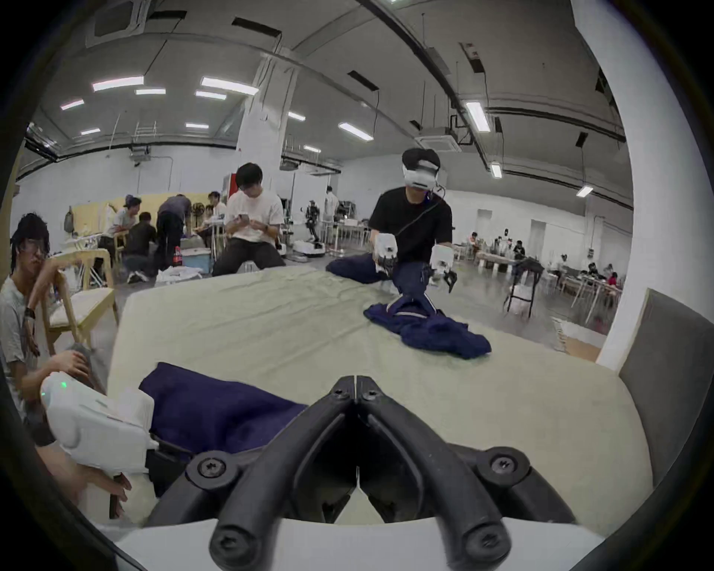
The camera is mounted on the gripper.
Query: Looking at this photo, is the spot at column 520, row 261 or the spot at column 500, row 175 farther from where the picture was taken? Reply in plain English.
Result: Of the spot at column 520, row 261 and the spot at column 500, row 175, the one with the larger depth is the spot at column 500, row 175.
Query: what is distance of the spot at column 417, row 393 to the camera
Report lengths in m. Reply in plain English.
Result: The z-distance from the camera to the spot at column 417, row 393 is 0.41 metres.
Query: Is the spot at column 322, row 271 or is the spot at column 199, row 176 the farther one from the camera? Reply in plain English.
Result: Of the two, the spot at column 322, row 271 and the spot at column 199, row 176, the farther is the spot at column 199, row 176.
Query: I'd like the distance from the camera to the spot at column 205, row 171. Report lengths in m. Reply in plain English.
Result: From the viewpoint of this photo, the spot at column 205, row 171 is 6.21 metres away.
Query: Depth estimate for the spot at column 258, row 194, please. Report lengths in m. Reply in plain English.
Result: The depth of the spot at column 258, row 194 is 1.41 metres.
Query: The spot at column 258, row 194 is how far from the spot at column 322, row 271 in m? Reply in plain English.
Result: The spot at column 258, row 194 lies at a distance from the spot at column 322, row 271 of about 0.81 metres.
